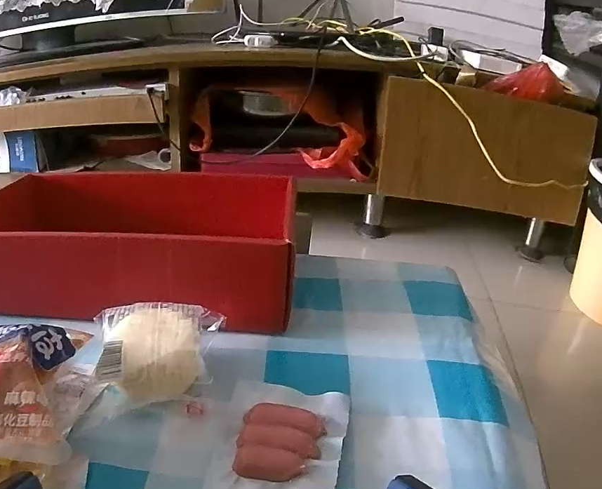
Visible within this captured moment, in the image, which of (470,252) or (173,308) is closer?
(173,308)

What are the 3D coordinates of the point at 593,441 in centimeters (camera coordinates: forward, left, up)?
(64.2, -44.0, -25.5)

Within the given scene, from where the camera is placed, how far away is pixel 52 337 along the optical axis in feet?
0.84

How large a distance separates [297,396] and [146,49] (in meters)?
0.97

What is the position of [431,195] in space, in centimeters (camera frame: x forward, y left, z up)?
(100.2, -25.5, 10.2)

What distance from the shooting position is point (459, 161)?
0.96 meters

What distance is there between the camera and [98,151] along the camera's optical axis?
1193mm

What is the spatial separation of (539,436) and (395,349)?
434mm

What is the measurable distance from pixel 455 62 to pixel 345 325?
823 mm

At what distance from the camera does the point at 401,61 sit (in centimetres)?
92.4

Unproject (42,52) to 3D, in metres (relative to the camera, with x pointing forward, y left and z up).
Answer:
(1.150, 0.615, 0.519)

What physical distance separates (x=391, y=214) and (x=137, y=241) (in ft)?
3.20

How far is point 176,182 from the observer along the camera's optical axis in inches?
18.43

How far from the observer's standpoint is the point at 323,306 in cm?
40.5

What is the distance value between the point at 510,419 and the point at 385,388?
9.0 centimetres

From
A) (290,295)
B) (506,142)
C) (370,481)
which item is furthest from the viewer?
(506,142)

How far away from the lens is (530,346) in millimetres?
835

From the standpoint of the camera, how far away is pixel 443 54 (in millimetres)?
1033

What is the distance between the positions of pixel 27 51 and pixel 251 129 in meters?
0.69

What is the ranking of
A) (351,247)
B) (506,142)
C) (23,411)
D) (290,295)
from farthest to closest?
(351,247), (506,142), (290,295), (23,411)

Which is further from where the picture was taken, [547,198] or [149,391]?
[547,198]

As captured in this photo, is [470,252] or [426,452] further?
[470,252]

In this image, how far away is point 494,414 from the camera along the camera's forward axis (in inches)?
12.20
